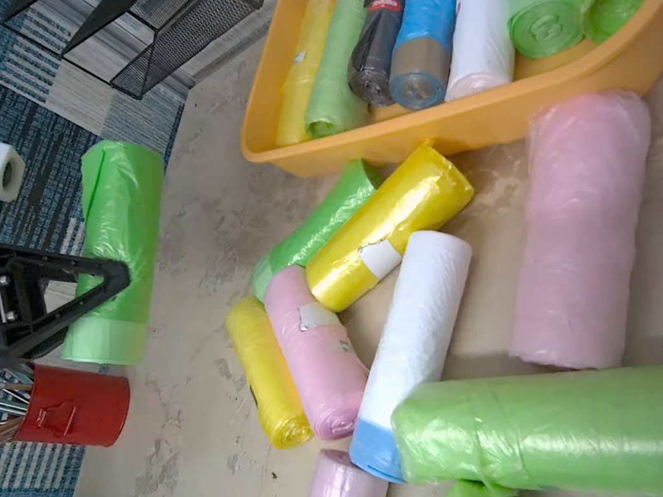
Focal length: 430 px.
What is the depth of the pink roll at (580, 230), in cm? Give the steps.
True size: about 13.1 cm
Endpoints: (569, 368), (592, 94)
Size in pixels = sqrt((592 - 569)^2 + (368 - 94)^2) = 275 px
Depth = focal length * true size / size in pixels = 430 * 13.1 / 275 = 20.5 cm
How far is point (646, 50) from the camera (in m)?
0.206
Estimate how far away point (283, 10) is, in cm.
45.1
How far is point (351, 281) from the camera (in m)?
0.329
